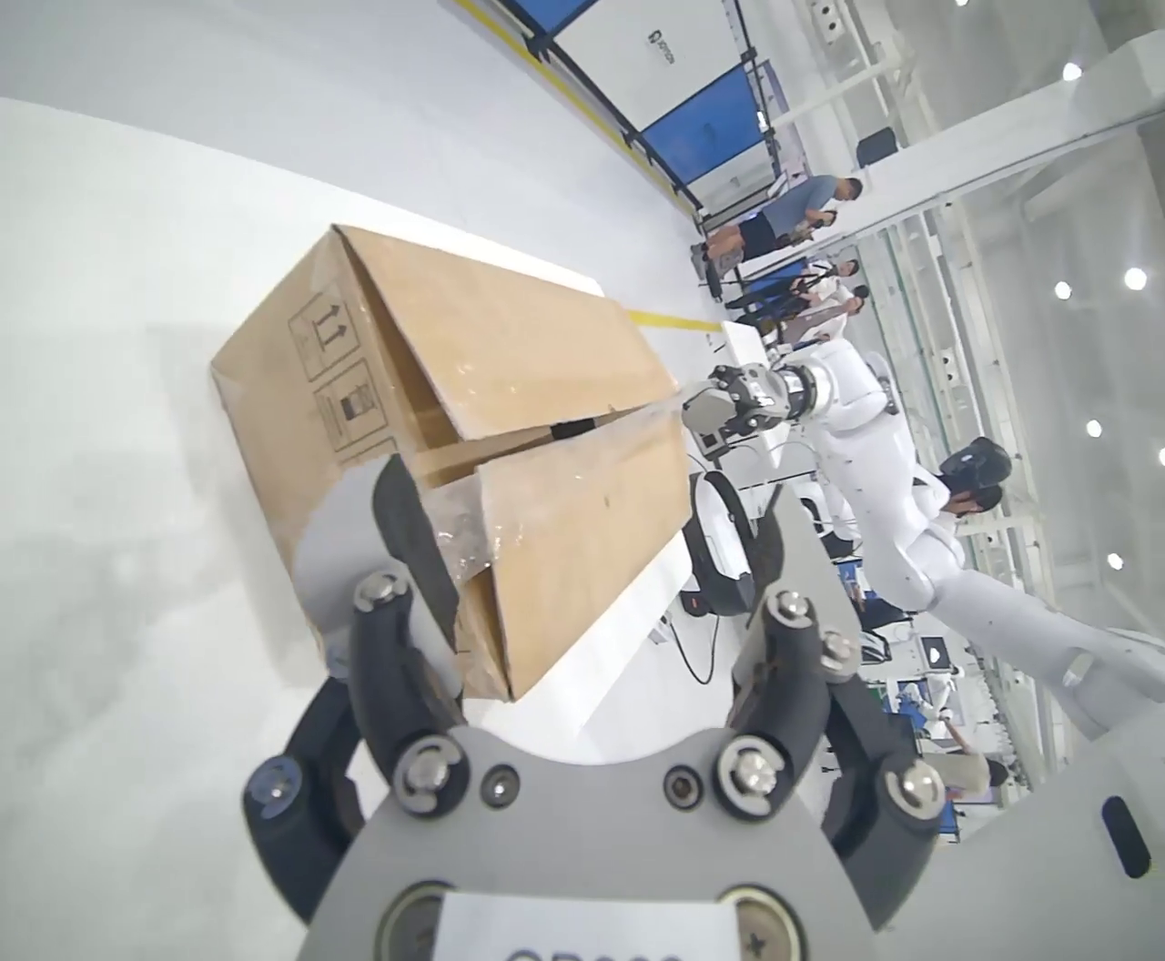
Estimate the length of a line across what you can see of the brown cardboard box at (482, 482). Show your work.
True span ≈ 25.9 cm
Opposite edges: (276, 288), (610, 602)
Span in the image = √((610 - 276)² + (602 - 288)²) = 458 px
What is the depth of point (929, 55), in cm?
393.0
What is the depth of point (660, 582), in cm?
72.0
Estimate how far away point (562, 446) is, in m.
0.255
